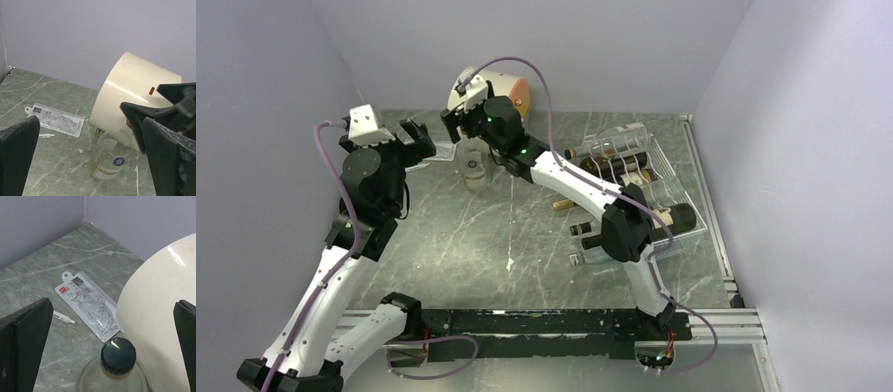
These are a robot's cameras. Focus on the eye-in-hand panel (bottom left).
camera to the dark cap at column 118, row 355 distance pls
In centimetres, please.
17.6 centimetres
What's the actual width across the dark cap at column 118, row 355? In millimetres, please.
28 millimetres
